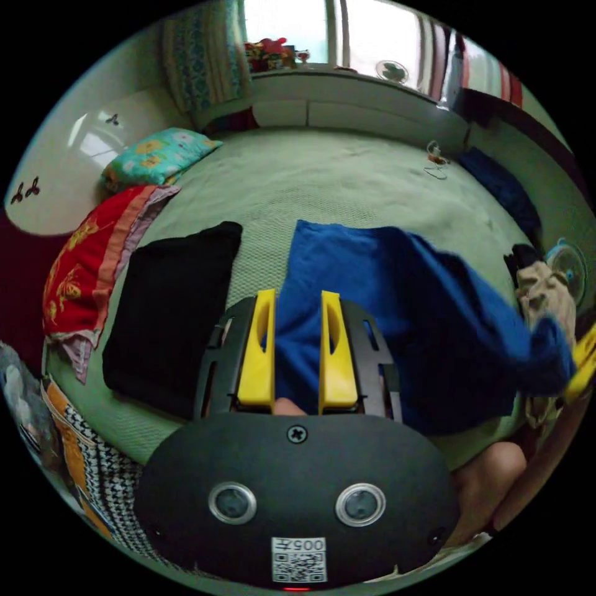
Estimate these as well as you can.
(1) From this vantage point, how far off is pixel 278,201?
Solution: 35.6cm
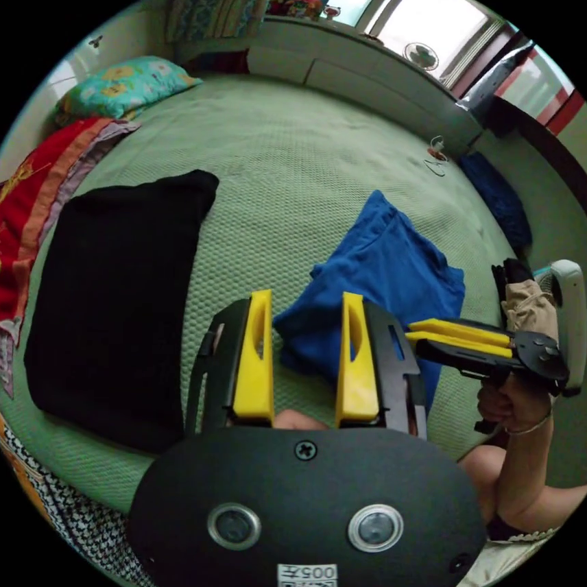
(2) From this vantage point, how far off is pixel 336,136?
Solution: 42.4cm
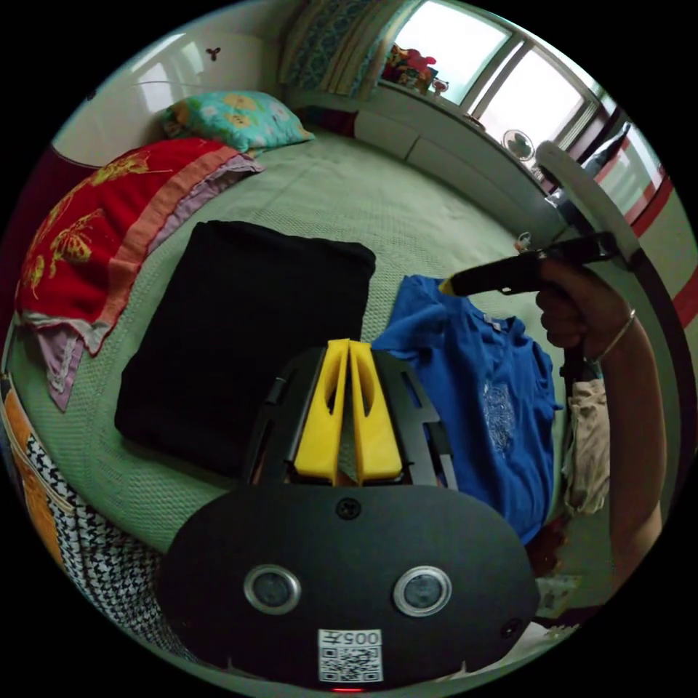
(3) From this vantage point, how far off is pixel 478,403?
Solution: 26.4cm
